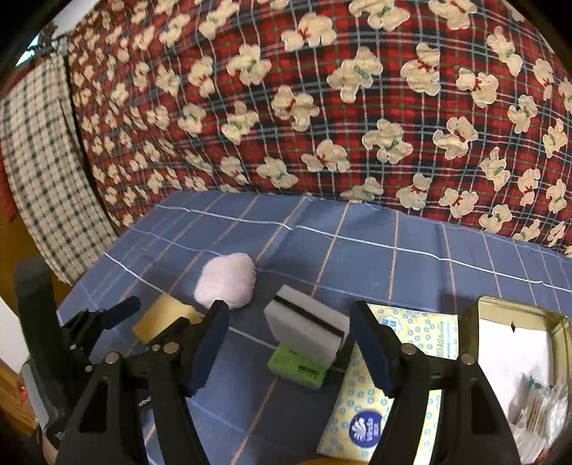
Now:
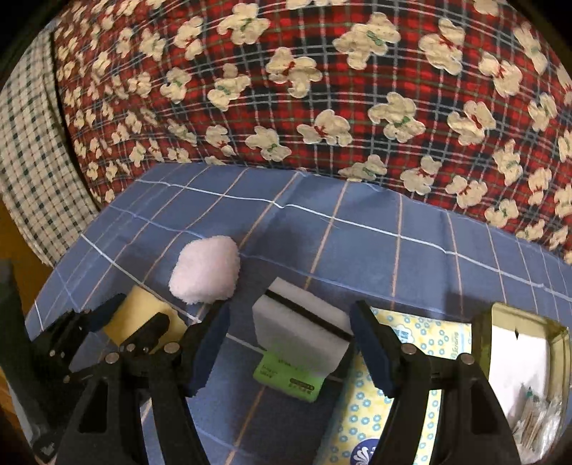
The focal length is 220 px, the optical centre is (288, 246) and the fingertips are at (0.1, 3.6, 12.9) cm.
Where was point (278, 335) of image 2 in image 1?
[286, 332]
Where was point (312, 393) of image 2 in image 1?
[318, 379]
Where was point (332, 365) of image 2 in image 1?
[332, 355]
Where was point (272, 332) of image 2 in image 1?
[281, 330]
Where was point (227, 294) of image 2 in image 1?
[245, 301]
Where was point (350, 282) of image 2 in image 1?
[351, 289]
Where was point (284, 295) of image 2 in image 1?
[290, 301]
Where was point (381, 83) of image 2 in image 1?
[370, 112]
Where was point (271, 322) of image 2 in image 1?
[281, 323]
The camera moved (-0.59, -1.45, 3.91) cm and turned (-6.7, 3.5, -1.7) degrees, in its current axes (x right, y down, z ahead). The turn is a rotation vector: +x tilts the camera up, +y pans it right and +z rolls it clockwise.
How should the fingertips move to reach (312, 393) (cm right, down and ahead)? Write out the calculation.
In image 1: (318, 379)
Lens distortion: too large to triangulate
Estimated depth: about 12.9 cm
Right of the camera: about 1.7 cm
Down from the camera: about 10.4 cm
Offset = (right, down, depth) - fingertips = (1.7, 10.4, 12.9) - (0.1, 3.6, 12.9) = (1.6, 6.8, 0.0) cm
Is that point where the fingertips would close? no
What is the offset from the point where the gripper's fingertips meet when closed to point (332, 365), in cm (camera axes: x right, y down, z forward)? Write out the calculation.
In image 1: (332, 355)
Lens distortion: too large to triangulate
Estimated depth: about 11.2 cm
Right of the camera: about 2.5 cm
Down from the camera: about 6.8 cm
Offset = (right, down, depth) - fingertips = (2.5, 6.8, 11.2) - (0.1, 3.6, 12.9) = (2.4, 3.2, -1.7) cm
Is that point where the fingertips would close? no
